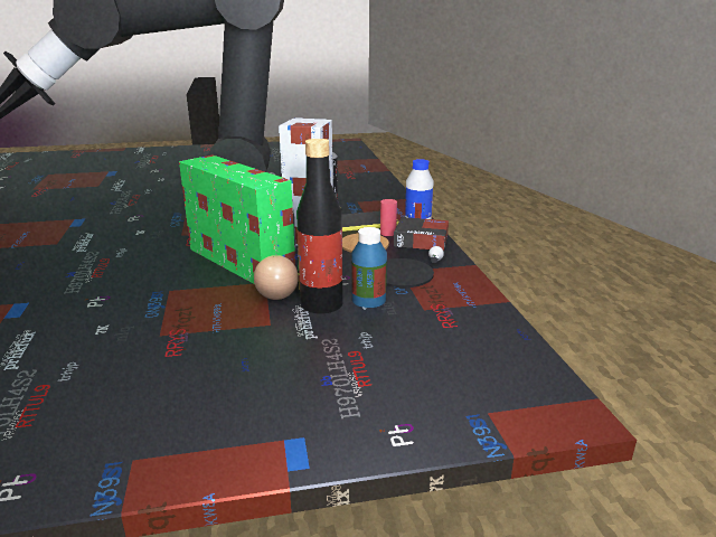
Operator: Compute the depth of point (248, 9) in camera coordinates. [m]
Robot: 0.889m
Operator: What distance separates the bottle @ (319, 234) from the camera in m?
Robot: 0.743m
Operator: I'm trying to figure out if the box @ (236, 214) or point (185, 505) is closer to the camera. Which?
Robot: point (185, 505)
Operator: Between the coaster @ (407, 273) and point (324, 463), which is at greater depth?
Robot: the coaster @ (407, 273)
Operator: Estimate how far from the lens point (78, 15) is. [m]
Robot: 0.924m
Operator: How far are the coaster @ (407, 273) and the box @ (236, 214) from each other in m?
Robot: 0.276m
